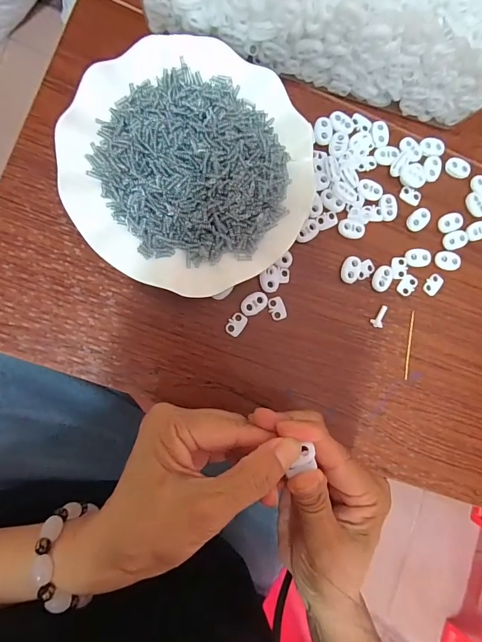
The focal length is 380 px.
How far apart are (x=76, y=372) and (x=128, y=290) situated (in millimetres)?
74

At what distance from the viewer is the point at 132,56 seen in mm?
277

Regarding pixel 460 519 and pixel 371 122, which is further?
pixel 460 519

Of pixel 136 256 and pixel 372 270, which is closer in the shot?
pixel 136 256

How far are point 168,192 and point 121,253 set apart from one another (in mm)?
57

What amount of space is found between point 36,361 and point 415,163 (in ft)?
1.144

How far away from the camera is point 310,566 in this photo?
0.710 feet

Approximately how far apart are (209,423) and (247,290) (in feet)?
0.414

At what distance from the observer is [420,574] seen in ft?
2.811

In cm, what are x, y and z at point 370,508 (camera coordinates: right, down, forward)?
(7.8, 11.2, 22.6)

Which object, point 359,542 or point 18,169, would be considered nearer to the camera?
point 359,542

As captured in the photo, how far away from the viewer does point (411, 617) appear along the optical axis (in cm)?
82.7

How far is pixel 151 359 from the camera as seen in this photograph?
0.295 m

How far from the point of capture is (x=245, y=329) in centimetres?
30.4

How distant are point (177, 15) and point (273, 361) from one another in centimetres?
27.2

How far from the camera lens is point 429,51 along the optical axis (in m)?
0.260

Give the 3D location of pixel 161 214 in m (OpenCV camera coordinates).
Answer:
(-0.059, -0.079, 0.280)

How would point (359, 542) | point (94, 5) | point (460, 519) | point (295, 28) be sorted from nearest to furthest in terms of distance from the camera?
point (359, 542) → point (295, 28) → point (94, 5) → point (460, 519)

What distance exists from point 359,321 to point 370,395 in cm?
6.3

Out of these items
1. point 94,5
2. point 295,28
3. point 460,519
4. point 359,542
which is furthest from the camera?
point 460,519

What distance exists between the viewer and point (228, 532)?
1.302 ft

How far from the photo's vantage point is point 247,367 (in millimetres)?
304

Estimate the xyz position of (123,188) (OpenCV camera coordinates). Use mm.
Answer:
(-86, -97, 276)
